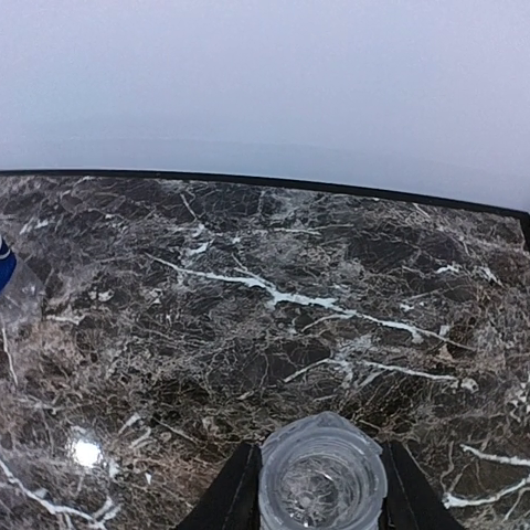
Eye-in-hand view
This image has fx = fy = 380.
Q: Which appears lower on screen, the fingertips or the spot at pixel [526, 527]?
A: The spot at pixel [526, 527].
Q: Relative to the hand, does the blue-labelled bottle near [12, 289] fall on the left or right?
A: Left.
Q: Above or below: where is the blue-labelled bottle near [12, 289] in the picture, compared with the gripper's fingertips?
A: Above.
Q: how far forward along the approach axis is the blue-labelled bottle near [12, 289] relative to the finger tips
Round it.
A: 16 centimeters.
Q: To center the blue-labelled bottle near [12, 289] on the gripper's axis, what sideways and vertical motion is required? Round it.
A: 28 centimeters left and 4 centimeters down.
